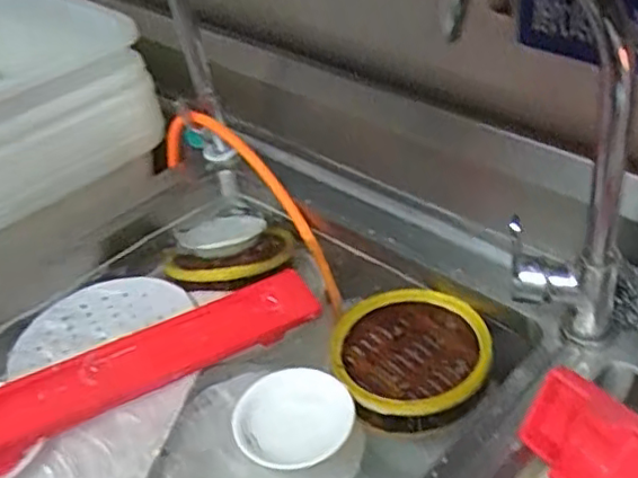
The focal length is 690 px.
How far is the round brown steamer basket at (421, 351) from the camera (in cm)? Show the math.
Edges: (329, 358), (493, 358)
Actual span ≈ 17.1 cm
Span in pixels = 493 - 329 = 164 px
Depth = focal length * actual span / span in pixels = 690 * 17.1 / 164 = 71.9 cm
